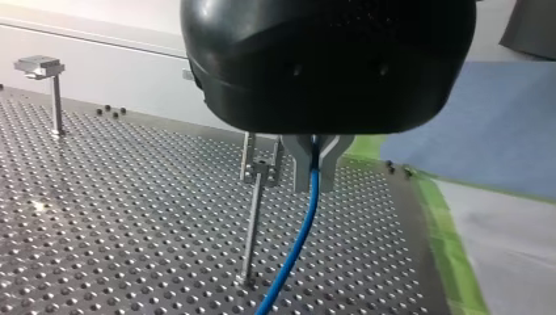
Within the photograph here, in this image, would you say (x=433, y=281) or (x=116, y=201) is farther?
(x=116, y=201)

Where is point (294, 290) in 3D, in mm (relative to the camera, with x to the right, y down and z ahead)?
(11, 114, 377)

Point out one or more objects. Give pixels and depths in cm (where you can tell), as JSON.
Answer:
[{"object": "clip-topped post", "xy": [253, 223], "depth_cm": 35.1}, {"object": "blue cable", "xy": [300, 239]}]

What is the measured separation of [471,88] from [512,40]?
0.313 m

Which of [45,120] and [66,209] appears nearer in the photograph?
[66,209]

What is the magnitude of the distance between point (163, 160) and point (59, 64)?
190mm

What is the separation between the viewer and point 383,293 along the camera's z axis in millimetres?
394

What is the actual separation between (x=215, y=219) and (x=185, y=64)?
2.666 feet

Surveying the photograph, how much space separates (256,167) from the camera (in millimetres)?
331

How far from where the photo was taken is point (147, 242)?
0.407 metres

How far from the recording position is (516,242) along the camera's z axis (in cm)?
55.2

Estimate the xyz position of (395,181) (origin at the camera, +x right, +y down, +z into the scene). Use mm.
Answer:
(186, 20, 657)

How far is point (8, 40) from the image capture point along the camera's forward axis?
1181 millimetres

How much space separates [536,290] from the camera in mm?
458

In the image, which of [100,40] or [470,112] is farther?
[100,40]

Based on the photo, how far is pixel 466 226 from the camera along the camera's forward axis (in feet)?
1.832

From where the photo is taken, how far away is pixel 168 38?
4.150 ft

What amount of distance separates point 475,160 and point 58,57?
3.857 feet
